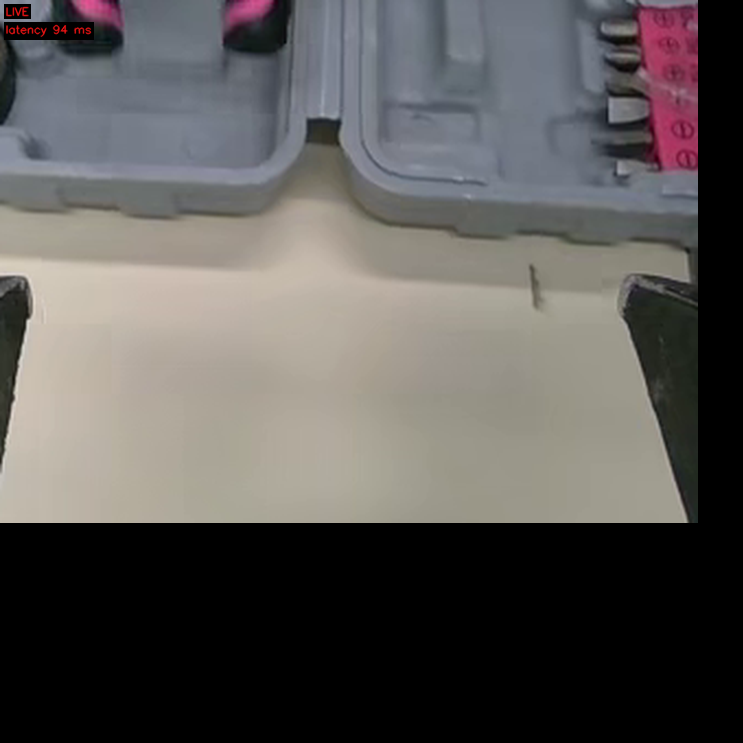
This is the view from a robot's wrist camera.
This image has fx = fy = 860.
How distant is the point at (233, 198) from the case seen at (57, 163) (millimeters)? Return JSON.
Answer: {"result_mm": 38}
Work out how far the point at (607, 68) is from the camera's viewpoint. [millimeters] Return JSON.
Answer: {"result_mm": 215}
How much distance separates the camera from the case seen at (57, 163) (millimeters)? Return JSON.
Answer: {"result_mm": 176}
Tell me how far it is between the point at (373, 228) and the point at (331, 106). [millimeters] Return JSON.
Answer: {"result_mm": 29}
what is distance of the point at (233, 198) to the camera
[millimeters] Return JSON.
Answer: {"result_mm": 185}
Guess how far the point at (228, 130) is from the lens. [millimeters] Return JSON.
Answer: {"result_mm": 200}
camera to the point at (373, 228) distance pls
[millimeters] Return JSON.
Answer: {"result_mm": 199}
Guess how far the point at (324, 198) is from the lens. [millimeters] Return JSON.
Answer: {"result_mm": 200}
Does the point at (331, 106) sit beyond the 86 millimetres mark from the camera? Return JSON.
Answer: {"result": true}
